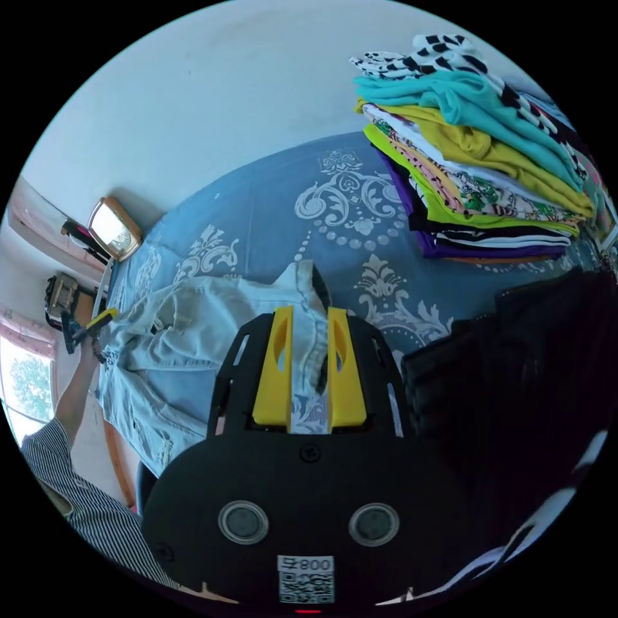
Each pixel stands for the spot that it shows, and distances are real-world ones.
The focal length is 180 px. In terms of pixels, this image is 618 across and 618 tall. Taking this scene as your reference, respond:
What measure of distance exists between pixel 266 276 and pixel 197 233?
0.31 metres

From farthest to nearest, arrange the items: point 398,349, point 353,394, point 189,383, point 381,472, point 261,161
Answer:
point 261,161
point 189,383
point 398,349
point 353,394
point 381,472

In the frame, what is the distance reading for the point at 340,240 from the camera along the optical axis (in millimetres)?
269

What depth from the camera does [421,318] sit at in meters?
0.20

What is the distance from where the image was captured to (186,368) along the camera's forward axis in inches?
11.75

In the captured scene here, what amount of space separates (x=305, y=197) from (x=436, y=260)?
267 millimetres

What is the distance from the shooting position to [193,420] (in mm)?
259

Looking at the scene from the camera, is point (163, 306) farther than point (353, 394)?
Yes

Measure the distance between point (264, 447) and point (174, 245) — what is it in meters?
0.63

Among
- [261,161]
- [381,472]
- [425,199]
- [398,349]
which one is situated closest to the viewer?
[381,472]

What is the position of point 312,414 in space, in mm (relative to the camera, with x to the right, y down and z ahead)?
(1, 128, 212)

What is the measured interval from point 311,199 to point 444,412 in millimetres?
379

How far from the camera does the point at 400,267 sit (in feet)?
0.75

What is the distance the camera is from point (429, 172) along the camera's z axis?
0.464 ft

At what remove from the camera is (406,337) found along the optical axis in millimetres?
203

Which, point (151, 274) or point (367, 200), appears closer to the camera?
point (367, 200)

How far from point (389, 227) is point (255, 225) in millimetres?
258

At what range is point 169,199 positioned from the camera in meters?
0.52

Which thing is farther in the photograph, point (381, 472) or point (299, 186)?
point (299, 186)

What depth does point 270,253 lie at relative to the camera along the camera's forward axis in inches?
12.07

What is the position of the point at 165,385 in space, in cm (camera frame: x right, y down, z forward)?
(-33.2, 16.0, 31.1)

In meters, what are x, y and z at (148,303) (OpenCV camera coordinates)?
(-0.495, -0.034, 0.415)

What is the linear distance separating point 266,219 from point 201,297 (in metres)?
0.21
